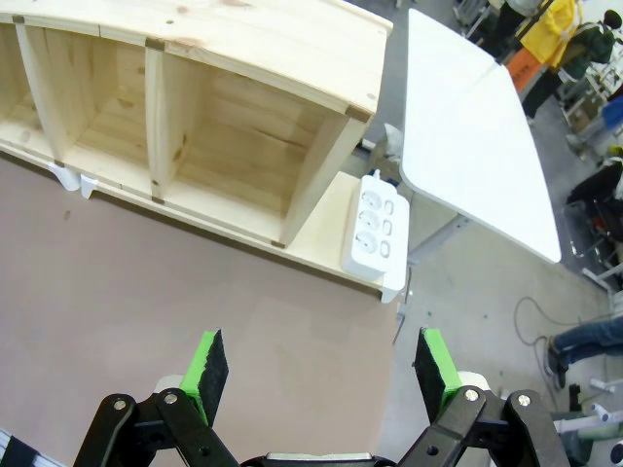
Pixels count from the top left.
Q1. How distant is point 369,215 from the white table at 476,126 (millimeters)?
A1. 721mm.

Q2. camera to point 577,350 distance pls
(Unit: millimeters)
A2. 1718mm.

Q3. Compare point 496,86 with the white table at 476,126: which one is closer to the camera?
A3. The white table at 476,126.

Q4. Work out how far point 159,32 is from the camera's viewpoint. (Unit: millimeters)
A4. 251mm.

